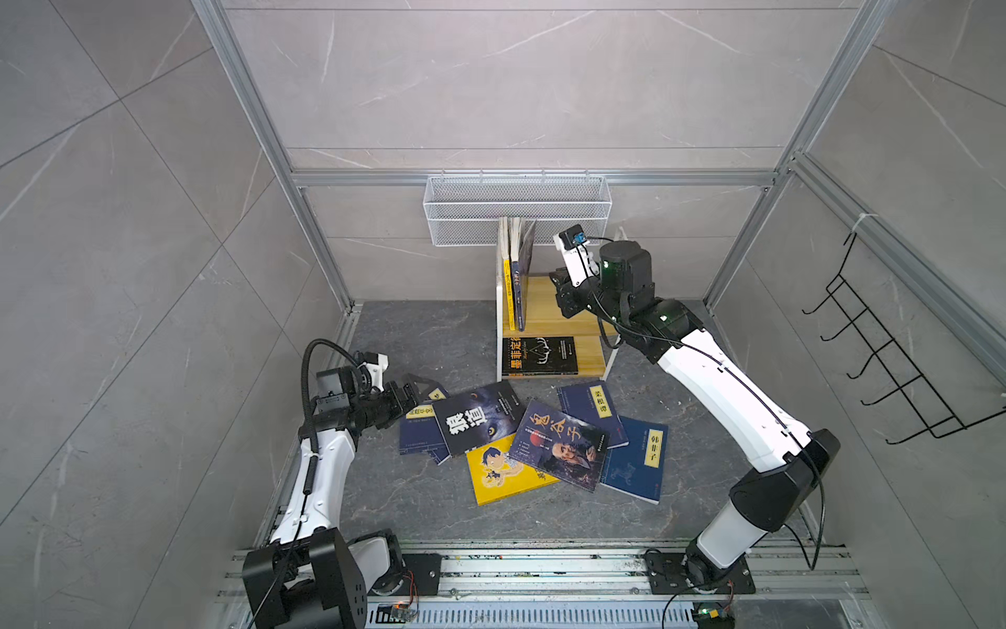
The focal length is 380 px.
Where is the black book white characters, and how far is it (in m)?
(468, 422), 0.927 m
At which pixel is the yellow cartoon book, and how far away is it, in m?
(496, 477), 0.861 m
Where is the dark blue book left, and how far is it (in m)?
(421, 431), 0.932 m
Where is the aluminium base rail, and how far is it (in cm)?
(567, 584), 74.0 cm
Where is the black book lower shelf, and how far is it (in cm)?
(542, 355), 103.8 cm
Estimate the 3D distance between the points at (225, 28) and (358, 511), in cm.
98.3
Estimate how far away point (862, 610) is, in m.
0.719
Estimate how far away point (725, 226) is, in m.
1.077
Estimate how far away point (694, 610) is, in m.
0.722
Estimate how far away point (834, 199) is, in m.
0.779
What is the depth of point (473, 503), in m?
0.833
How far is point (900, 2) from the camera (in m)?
0.683
